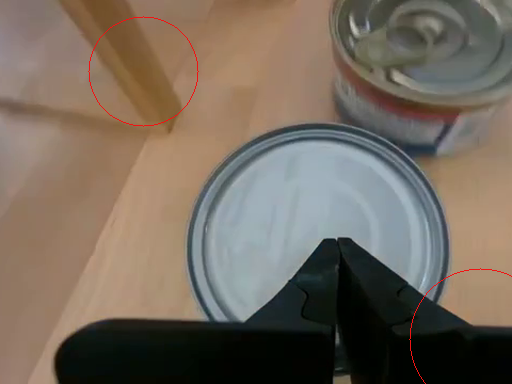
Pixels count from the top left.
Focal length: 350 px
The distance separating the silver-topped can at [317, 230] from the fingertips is 2 centimetres.
